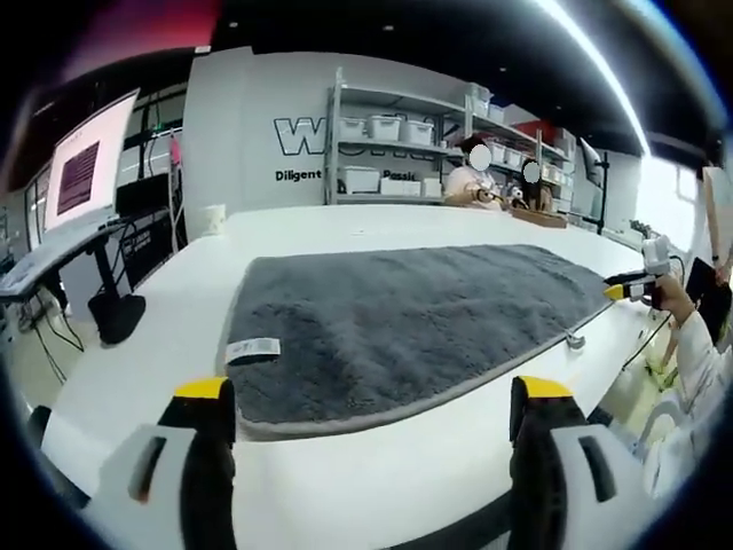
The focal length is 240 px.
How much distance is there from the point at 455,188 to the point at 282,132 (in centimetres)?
198.2

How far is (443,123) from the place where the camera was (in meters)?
2.750

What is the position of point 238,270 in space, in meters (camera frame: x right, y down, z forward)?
(-0.226, -0.007, 0.368)

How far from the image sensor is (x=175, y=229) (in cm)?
192.7

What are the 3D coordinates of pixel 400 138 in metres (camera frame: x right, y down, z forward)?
(0.303, -1.462, 2.277)

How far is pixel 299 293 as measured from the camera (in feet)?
0.962

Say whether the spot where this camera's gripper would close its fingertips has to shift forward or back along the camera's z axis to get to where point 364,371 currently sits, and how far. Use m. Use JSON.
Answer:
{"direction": "forward", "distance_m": 0.057}

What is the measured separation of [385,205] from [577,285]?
981mm

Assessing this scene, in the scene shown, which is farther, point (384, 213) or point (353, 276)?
point (384, 213)

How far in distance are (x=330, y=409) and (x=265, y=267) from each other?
0.935 feet

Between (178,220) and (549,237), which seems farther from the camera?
(178,220)

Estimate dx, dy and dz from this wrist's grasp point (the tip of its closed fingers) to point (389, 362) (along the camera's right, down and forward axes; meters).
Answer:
(0.018, 0.022, 0.068)

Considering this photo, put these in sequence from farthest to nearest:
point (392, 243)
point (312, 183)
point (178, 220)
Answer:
1. point (312, 183)
2. point (178, 220)
3. point (392, 243)

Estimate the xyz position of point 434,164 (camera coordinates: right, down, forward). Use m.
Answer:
(0.858, -1.514, 2.989)

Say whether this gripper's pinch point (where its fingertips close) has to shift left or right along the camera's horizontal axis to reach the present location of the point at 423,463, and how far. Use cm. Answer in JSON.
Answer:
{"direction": "right", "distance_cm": 3.4}

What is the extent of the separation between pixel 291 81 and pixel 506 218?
267.5 centimetres

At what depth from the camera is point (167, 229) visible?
182.8cm

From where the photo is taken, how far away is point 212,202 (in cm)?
212.3

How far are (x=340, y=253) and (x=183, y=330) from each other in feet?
0.986

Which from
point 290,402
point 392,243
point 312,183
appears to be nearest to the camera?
point 290,402

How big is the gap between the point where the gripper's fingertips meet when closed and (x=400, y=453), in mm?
63

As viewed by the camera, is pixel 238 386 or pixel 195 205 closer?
pixel 238 386

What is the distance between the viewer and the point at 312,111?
226.1 centimetres

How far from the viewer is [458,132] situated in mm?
2838

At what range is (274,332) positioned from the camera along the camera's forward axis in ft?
0.713

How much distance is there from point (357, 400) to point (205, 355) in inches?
5.91

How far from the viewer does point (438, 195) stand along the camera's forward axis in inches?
108.30
